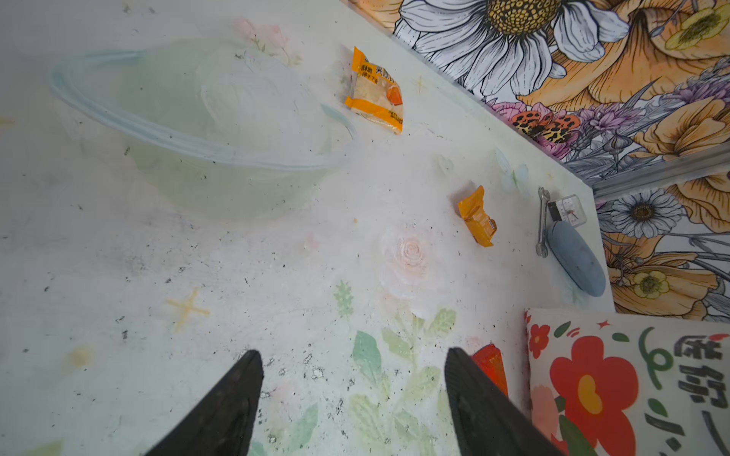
**In the unaltered camera image, is the red packet located at (489, 363) to the left or right of the gripper?**
right

**If this photo were rotated a full 360 degrees, would the red packet located at (489, 363) end up to the right or left of the orange-and-white packet located at (375, 94)?**
right

**Suppose the small orange packet located at (475, 220) gets flicked horizontally so it crosses the whole picture before leaving. Does it go left or right?**
left

